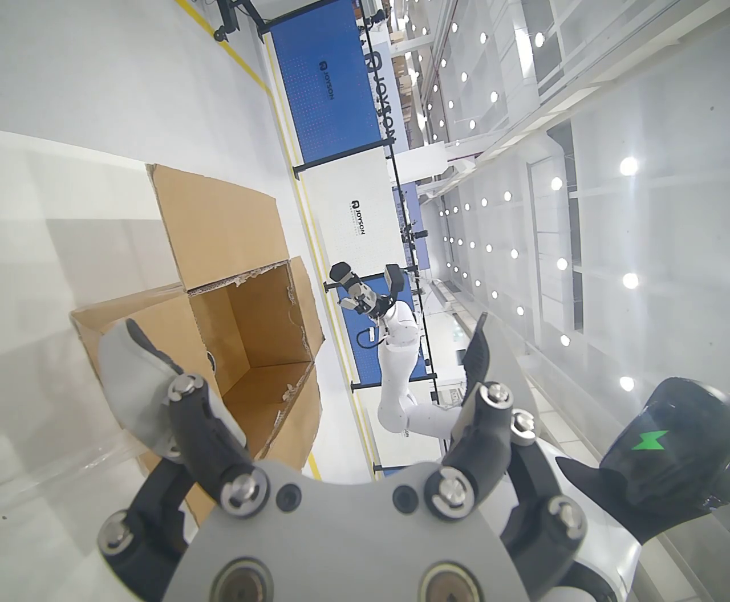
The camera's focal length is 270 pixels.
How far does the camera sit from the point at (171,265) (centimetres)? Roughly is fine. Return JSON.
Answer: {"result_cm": 45}
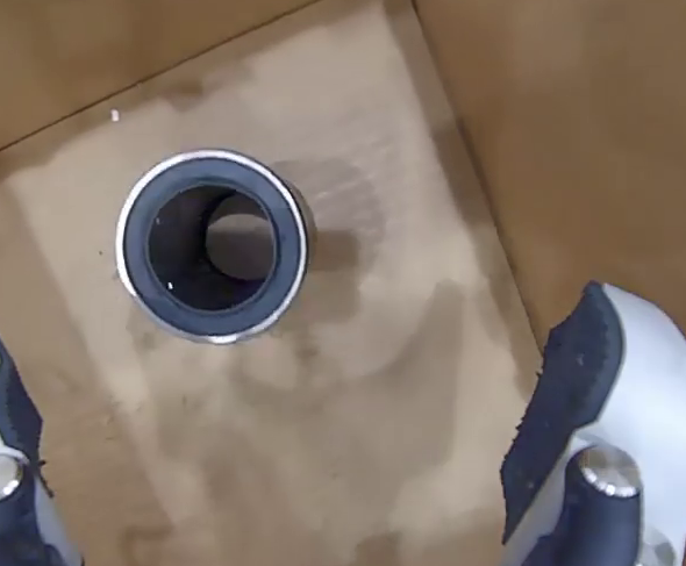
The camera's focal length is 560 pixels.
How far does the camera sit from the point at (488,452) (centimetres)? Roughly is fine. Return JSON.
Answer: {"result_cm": 22}
